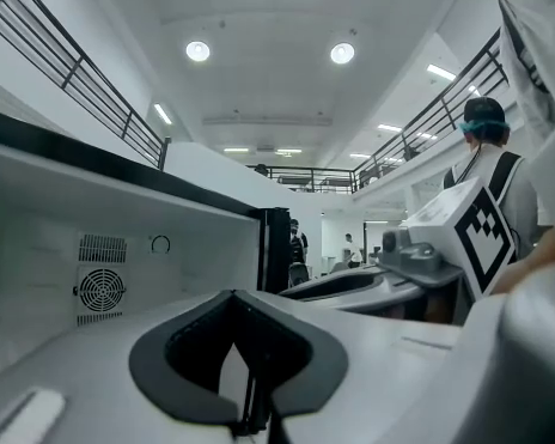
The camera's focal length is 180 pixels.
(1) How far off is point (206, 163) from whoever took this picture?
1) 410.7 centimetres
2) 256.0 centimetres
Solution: 1
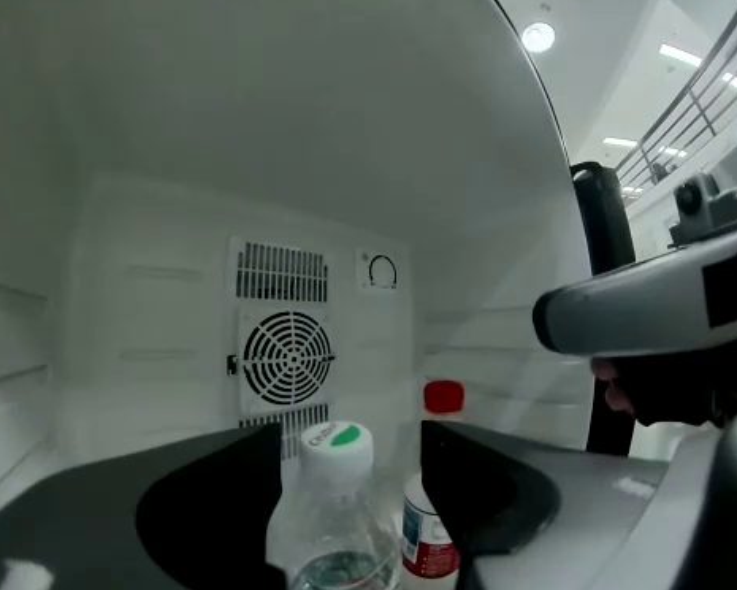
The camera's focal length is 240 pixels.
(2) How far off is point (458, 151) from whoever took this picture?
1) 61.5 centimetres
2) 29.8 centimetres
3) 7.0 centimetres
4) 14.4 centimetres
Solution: 4
